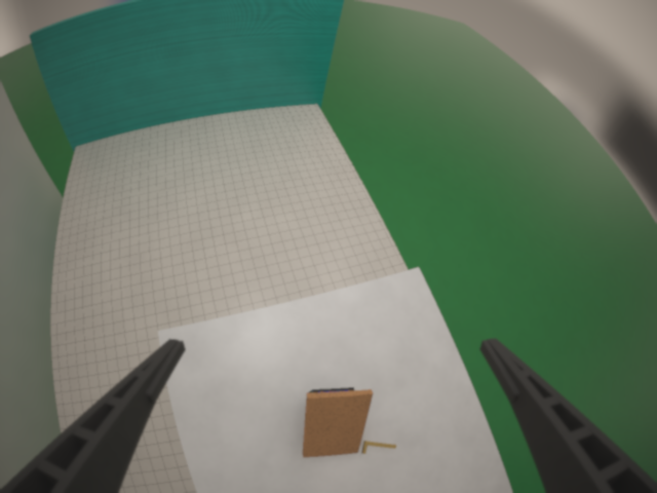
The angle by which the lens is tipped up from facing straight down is 33 deg.
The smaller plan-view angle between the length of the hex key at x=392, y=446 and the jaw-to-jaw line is 11 deg.
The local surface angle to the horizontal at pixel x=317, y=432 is 48 deg.
